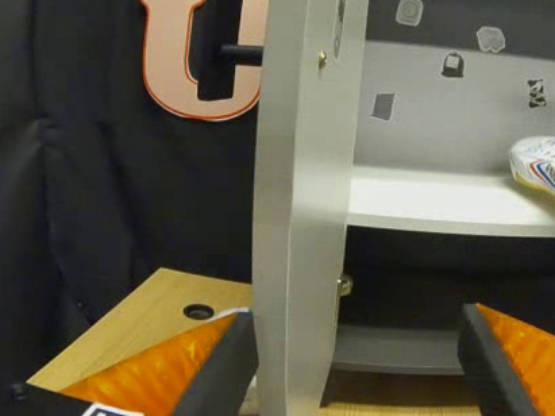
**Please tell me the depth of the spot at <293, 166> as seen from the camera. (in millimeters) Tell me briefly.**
Somewhere near 156 mm.

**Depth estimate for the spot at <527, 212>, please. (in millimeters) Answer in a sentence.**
Its depth is about 438 mm.

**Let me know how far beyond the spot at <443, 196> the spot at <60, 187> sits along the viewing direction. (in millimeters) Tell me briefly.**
437 mm farther.

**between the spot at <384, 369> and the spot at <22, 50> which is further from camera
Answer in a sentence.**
The more distant is the spot at <22, 50>.

